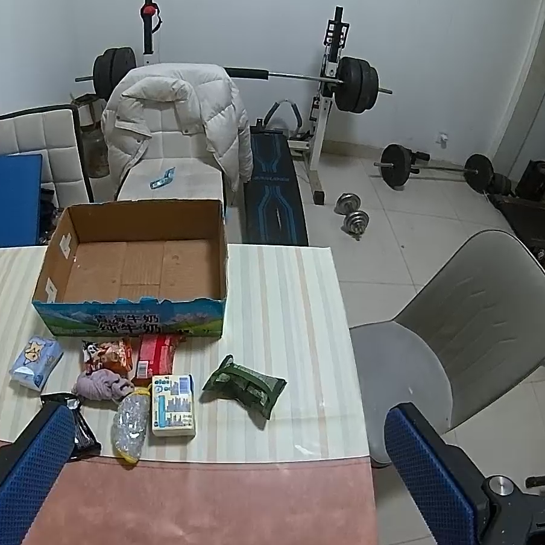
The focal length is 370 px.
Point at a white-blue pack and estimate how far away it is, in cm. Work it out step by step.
Position in the image: (173, 405)
Edge pixels: (151, 407), (194, 406)
Size in the image = sqrt((194 - 151)^2 + (407 - 406)^2) = 43 px
Actual size ≈ 6.4 cm
Depth = focal length * actual size / size in the image = 370 * 6.4 / 43 = 55.1 cm
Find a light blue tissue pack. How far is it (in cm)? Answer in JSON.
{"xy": [35, 363], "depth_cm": 55.7}
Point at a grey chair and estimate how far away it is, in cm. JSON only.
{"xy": [462, 336], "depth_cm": 82.7}
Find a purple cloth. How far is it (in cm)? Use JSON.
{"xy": [103, 385], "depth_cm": 53.5}
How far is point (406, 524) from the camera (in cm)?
96.5
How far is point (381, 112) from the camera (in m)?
1.972
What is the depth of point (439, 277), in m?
0.860
